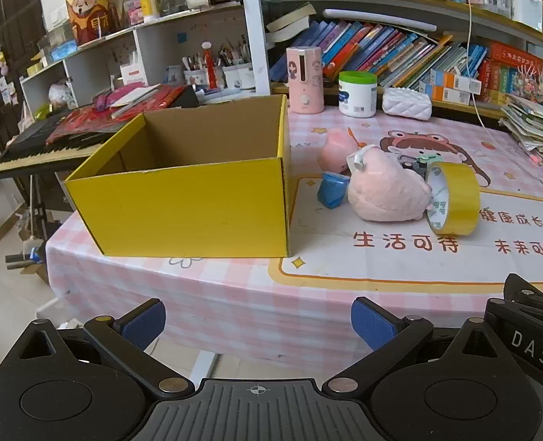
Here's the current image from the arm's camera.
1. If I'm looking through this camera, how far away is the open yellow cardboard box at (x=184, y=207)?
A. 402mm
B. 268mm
B
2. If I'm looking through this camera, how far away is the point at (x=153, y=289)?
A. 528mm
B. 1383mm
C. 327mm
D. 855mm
C
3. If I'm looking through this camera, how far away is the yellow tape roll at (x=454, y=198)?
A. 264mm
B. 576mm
A
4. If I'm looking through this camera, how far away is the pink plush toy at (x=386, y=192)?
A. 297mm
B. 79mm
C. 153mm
A
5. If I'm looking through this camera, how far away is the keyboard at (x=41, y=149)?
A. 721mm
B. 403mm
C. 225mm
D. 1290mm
A
